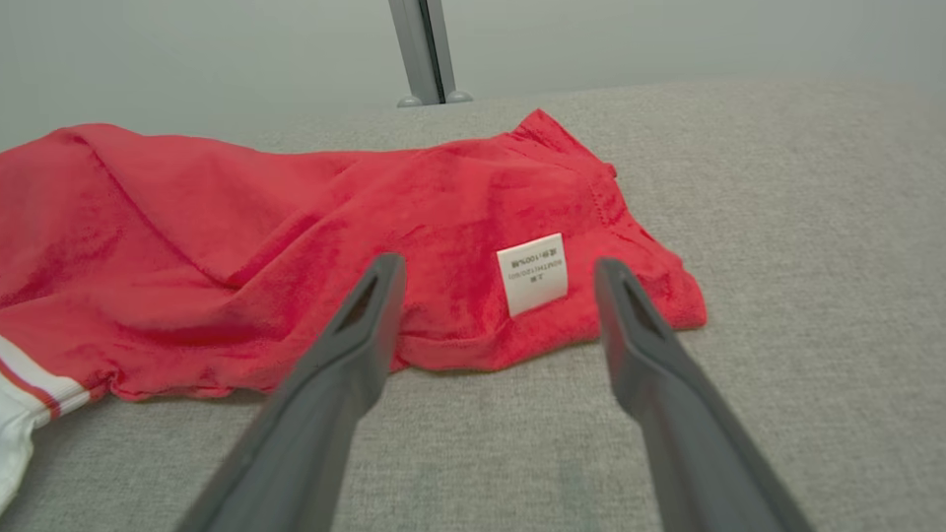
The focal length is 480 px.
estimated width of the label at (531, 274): 1.0 in
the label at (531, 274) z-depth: 7.2 in
